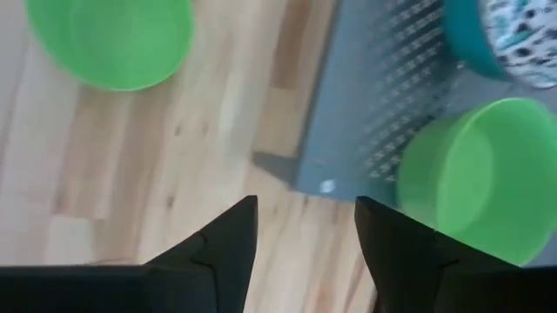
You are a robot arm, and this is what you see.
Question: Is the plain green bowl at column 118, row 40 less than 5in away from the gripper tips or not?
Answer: No.

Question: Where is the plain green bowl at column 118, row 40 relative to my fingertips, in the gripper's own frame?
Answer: Left: 6.4in, up: 2.7in and forward: 7.5in.

